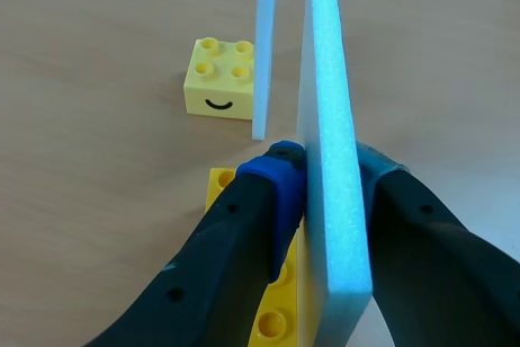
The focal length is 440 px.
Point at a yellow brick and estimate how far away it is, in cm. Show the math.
Location: (218, 77)
Edges: (216, 116), (223, 42)
Size in the image = sqrt((223 - 216)^2 + (116 - 42)^2) = 74 px
Physical size ≈ 3.2 cm
Depth = focal length * physical size / size in the image = 440 * 3.2 / 74 = 19.0 cm
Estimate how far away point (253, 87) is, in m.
0.163
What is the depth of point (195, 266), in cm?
7.5
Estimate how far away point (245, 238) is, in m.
0.086
